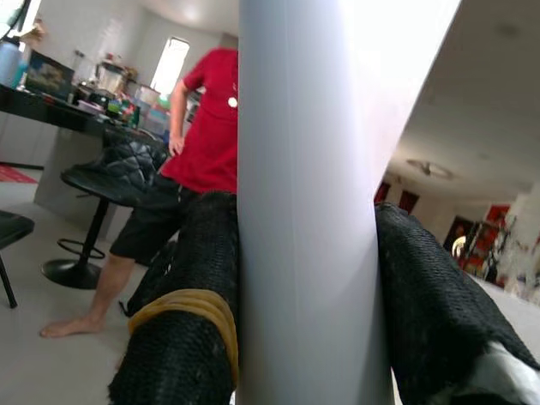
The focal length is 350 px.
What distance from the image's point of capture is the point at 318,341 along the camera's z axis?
65mm

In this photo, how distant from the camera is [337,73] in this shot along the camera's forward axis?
0.241ft

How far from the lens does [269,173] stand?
7.2 cm

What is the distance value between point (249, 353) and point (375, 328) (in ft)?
0.082

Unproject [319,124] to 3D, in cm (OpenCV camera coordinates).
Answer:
(1.0, -1.6, 7.1)

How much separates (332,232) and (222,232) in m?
0.022

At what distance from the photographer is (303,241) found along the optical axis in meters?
0.068

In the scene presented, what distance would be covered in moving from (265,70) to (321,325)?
53 millimetres

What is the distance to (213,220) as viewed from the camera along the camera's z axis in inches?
2.85

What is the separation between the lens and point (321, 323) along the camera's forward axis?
0.214ft

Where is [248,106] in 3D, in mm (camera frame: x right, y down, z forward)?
(-5, -21, 77)

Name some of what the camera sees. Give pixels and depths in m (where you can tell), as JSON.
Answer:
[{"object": "black stool", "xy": [99, 192]}, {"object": "leg", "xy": [305, 202], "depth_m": 0.069}, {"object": "yellow band", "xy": [189, 308]}]

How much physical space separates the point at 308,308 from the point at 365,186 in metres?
0.029

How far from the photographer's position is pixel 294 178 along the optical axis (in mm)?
70

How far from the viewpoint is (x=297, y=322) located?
6.6 cm
